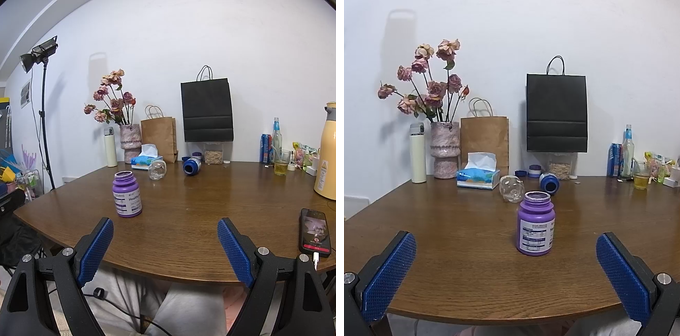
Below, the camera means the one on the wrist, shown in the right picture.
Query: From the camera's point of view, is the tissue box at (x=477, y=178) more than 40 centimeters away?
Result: Yes.
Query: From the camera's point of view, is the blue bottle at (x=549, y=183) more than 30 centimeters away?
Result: Yes.
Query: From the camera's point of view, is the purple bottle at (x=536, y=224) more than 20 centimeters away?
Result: Yes.
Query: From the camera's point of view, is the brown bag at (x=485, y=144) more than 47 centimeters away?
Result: Yes.
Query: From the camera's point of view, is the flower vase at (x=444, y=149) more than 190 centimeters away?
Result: No.
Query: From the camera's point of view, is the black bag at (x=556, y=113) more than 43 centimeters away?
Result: Yes.
